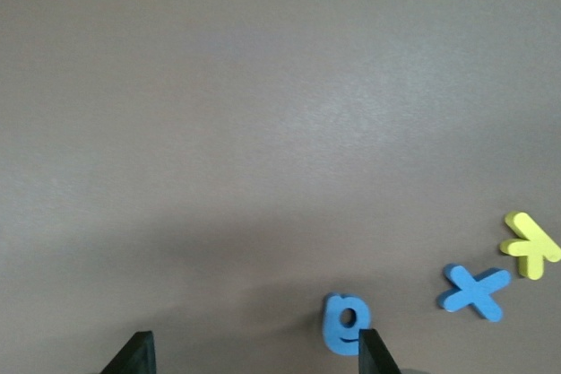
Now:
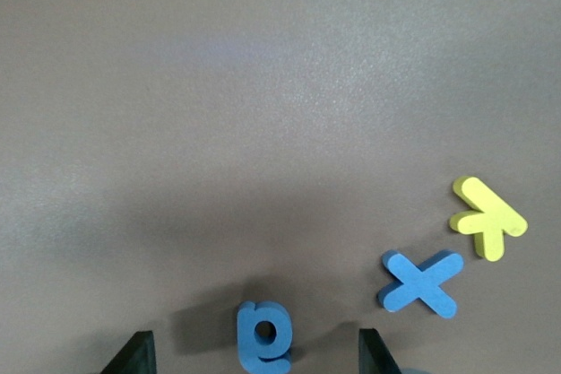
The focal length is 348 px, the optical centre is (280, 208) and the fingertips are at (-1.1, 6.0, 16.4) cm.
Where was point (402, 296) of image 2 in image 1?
[459, 300]
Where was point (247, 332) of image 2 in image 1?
[333, 316]
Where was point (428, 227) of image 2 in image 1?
[483, 248]
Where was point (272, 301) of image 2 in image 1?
[356, 293]
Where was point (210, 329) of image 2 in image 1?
[301, 311]
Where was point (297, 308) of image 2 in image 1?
[374, 301]
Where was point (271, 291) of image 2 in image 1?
[354, 286]
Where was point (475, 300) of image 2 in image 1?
[517, 309]
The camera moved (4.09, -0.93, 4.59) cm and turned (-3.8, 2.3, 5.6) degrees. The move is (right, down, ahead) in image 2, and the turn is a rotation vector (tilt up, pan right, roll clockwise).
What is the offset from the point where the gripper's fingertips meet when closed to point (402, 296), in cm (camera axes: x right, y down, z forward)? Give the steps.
In image 1: (459, 300)
Lens distortion: small
With the camera's turn undone = (459, 300) rotated by (3.8, -2.3, -5.6) degrees = (446, 258)
Parallax in x = 446 - 402 = 44 px
Pixels from centre = 446 - 280 = 166 px
Depth = (focal length · move right - pixels from centre · move ahead) / parallax = (348 · 4.09 - 166 · 4.59) / 44 = (1423.32 - 761.94) / 44 = 661.38 / 44 = 15.0 cm
Right of the camera = (x - centre x) · depth / focal length = (402 - 280) · 15.0 / 348 = 5.3 cm
Down from the camera = (y - centre y) · depth / focal length = (296 - 208) · 15.0 / 348 = 3.8 cm
From the fingertips = (right, down, depth) - fingertips = (5.3, 3.8, 15.0) - (-1.1, 6.0, 16.4) = (6.4, -2.2, -1.4) cm
Between the fingers? no
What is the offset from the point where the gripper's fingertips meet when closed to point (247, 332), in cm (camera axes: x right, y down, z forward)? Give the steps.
In image 1: (333, 316)
Lens distortion: small
With the camera's turn undone = (333, 316) rotated by (3.8, -2.3, -5.6) degrees = (327, 286)
Parallax in x = 327 - 247 = 80 px
Pixels from centre = 327 - 280 = 47 px
Depth = (focal length · move right - pixels from centre · move ahead) / parallax = (348 · 4.09 - 47 · 4.59) / 80 = (1423.32 - 215.73) / 80 = 1207.59 / 80 = 15.1 cm
Right of the camera = (x - centre x) · depth / focal length = (247 - 280) · 15.1 / 348 = -1.4 cm
Down from the camera = (y - centre y) · depth / focal length = (332 - 208) · 15.1 / 348 = 5.4 cm
From the fingertips = (right, down, depth) - fingertips = (-1.4, 5.4, 15.1) - (-1.1, 6.0, 16.4) = (-0.3, -0.6, -1.3) cm
Between the fingers? yes
